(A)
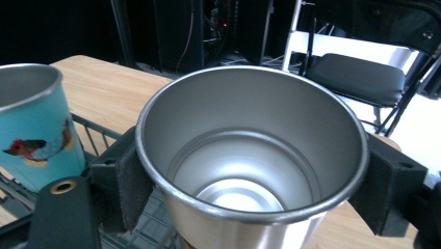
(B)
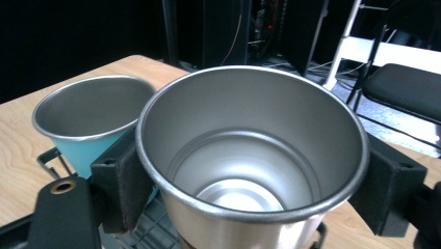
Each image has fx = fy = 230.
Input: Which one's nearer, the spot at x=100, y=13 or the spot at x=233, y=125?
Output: spot at x=233, y=125
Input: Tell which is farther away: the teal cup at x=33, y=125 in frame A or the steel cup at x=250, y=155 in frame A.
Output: teal cup
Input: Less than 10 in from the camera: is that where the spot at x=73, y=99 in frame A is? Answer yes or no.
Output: no
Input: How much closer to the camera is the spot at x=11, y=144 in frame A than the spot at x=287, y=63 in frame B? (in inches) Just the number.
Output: 73.0
